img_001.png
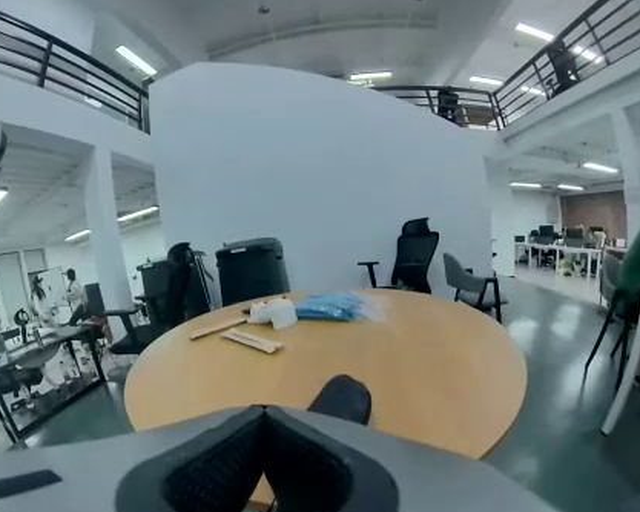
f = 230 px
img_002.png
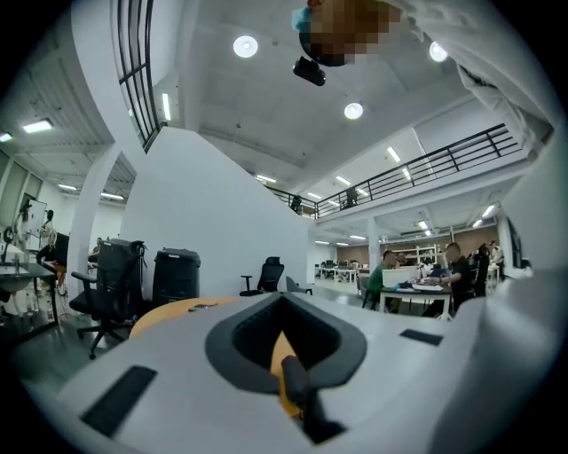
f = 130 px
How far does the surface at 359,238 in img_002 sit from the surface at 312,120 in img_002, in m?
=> 6.14
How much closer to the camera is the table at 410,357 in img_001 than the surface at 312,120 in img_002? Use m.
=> 3.68
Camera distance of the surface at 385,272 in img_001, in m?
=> 2.47
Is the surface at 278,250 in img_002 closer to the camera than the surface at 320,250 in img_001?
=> no
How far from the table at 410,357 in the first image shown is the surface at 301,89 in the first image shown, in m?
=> 2.86
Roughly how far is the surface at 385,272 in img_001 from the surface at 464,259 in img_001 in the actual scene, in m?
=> 0.96
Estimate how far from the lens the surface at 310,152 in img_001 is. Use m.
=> 2.39
